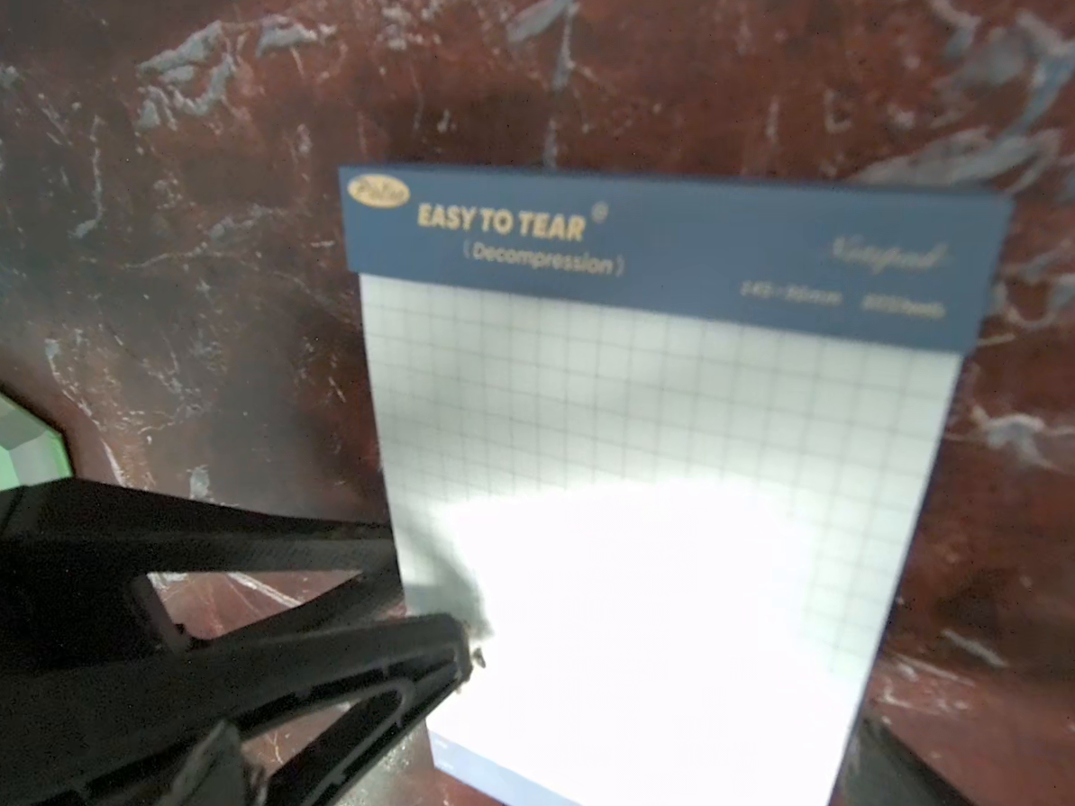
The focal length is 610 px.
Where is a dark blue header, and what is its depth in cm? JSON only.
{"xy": [871, 265], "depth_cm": 7.2}
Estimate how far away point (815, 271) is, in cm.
7.5
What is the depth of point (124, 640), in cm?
12.8
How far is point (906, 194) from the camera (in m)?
0.069
